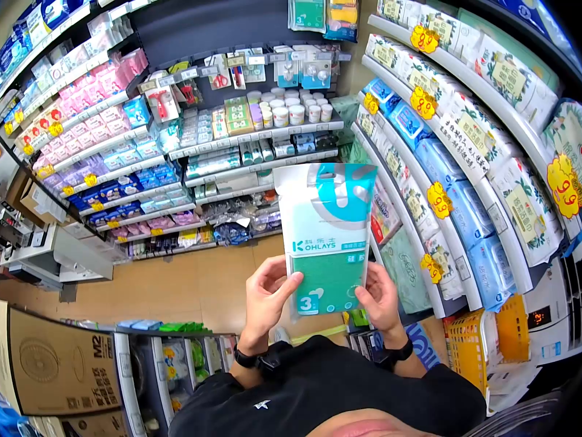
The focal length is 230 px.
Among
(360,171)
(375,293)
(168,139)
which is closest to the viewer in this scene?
(360,171)

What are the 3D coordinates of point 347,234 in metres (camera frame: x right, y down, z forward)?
(0.085, 0.023, 0.329)

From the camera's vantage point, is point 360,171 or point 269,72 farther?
point 269,72

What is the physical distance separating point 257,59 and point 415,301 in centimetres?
112.7

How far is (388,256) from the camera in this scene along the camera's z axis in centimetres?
92.7

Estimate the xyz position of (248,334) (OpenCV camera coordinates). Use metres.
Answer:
(-0.069, 0.198, 0.342)

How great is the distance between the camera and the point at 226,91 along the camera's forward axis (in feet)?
3.245

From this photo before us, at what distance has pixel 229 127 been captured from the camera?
970mm

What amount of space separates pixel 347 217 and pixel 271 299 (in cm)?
16.9

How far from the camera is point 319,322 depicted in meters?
1.514

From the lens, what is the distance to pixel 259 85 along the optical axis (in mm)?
1028

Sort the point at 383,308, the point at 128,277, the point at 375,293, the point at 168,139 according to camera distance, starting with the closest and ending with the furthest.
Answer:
the point at 383,308 < the point at 375,293 < the point at 168,139 < the point at 128,277

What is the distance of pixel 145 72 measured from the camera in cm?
69.8

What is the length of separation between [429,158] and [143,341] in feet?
3.335

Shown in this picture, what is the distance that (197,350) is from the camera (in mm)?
861

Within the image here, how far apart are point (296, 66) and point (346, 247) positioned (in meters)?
0.915

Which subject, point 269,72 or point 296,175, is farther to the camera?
point 269,72

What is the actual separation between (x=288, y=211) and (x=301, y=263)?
0.279ft

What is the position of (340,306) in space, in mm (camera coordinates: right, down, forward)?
(90, 154, 373)

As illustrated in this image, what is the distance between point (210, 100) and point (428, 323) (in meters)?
1.476

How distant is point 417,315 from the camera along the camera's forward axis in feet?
2.791

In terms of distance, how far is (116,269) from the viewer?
162.9cm

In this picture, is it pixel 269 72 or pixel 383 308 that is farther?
pixel 269 72
